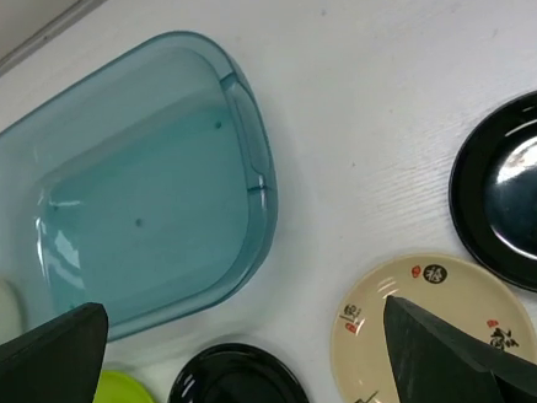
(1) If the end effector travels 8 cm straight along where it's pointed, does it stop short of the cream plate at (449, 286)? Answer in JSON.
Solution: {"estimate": true}
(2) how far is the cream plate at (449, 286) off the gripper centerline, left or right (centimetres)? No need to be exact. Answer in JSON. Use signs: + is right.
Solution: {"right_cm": 15}
